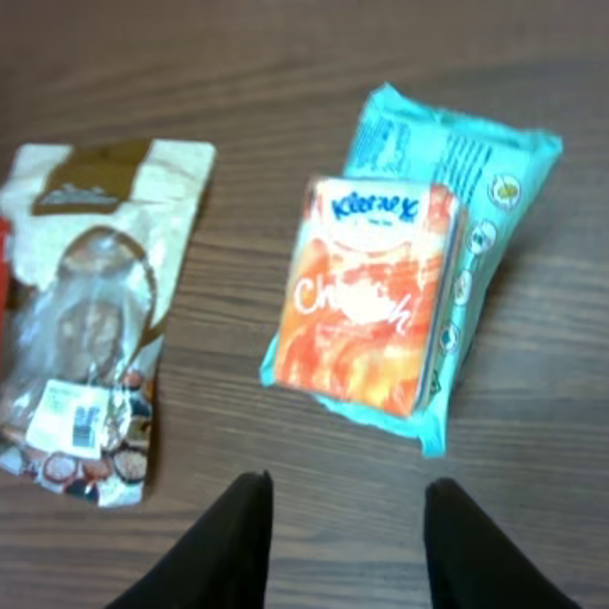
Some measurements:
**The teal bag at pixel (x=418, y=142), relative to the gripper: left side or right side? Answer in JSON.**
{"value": "right"}

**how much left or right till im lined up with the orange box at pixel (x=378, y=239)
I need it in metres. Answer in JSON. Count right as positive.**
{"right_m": 0.008}

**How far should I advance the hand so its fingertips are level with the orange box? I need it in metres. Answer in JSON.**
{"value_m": 0.102}

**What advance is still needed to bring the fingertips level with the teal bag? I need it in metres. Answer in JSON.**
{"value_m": 0.140}

